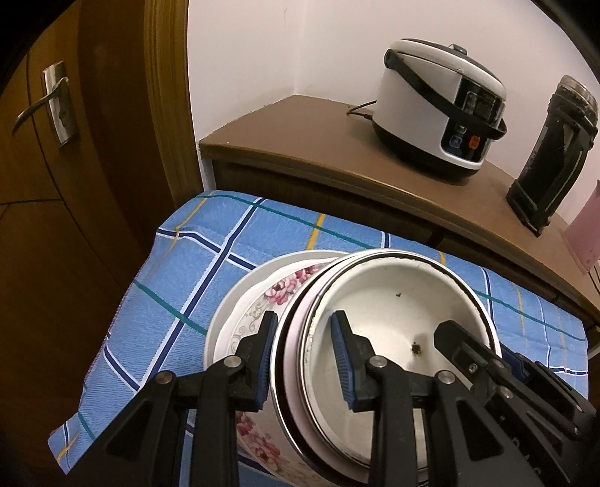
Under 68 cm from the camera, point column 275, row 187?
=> Yep.
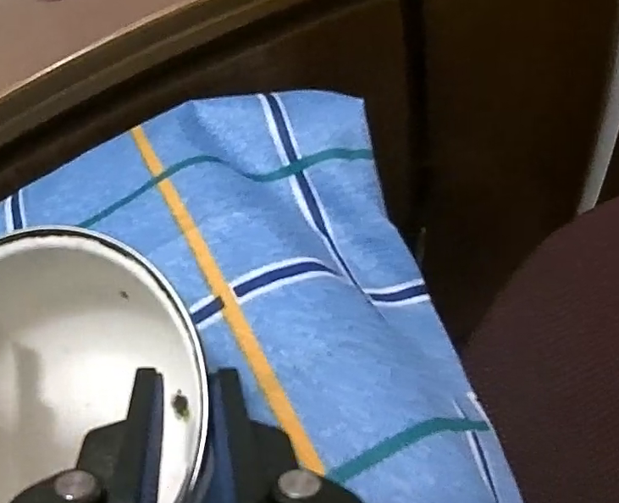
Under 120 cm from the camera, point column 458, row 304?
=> Yep.
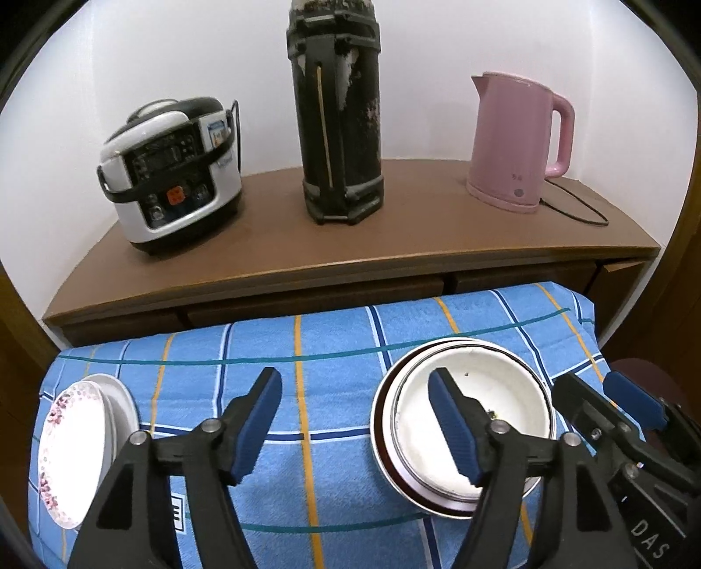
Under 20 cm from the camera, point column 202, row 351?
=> Nope.
